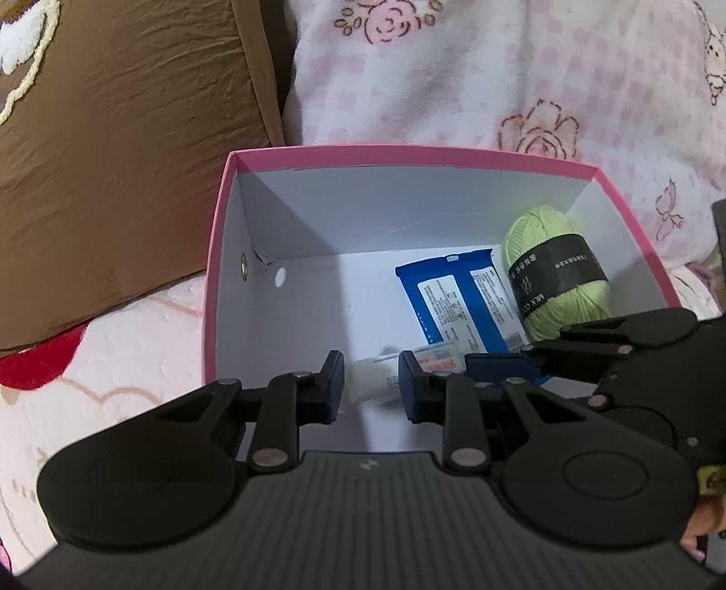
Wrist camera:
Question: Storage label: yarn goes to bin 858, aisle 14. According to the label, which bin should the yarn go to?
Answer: Bin 858

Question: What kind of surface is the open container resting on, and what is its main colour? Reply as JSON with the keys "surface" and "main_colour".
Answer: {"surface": "patterned fabric", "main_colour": "white"}

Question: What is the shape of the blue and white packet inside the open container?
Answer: Flat and rectangular

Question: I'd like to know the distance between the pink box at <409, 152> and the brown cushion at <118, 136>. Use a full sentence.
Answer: The vector from the pink box at <409, 152> to the brown cushion at <118, 136> has a length of 0.179 meters.

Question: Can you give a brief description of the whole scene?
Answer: An open box with a pink rim and a pale interior sits on patterned fabric, with a ball of light green yarn and a blue and white packet inside. Black gripper parts reach in from the bottom and right, near a small whitish item. A large brown object and a pale floral cloth are behind the box.

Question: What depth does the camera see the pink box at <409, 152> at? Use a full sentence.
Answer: The camera's distance to the pink box at <409, 152> comes out to 0.196 meters.

